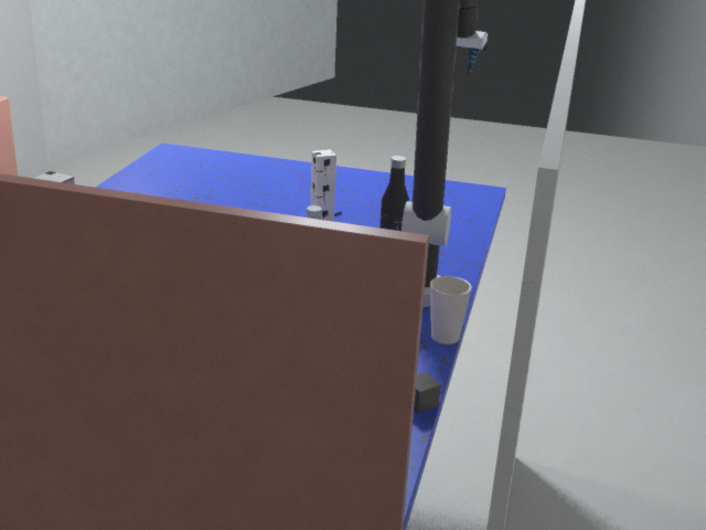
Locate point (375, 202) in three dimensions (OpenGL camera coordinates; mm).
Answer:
(57, 156, -2235)

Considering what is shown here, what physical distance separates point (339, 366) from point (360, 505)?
19.2 centimetres

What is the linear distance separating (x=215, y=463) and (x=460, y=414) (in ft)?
6.247

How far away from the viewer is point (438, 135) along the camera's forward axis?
1.585 metres

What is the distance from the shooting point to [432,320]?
162.0cm

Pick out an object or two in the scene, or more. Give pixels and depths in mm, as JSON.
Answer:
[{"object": "block", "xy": [426, 393], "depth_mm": 1417}, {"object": "box", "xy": [323, 182], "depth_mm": 1999}, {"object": "cup", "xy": [448, 308], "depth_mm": 1585}]

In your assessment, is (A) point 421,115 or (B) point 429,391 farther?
(A) point 421,115

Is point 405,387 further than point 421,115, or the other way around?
point 421,115

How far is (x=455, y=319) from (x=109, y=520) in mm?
694

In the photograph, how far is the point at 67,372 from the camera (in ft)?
3.622

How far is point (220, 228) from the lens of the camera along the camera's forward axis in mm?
963

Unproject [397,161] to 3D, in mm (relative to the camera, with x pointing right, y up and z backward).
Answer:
(91, 211, -1827)

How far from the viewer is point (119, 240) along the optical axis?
100.3cm

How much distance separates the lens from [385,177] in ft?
7.889

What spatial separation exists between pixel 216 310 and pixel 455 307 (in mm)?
666

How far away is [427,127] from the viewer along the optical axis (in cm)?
157.9

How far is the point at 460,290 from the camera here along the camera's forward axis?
1632mm

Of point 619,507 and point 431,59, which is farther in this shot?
point 619,507
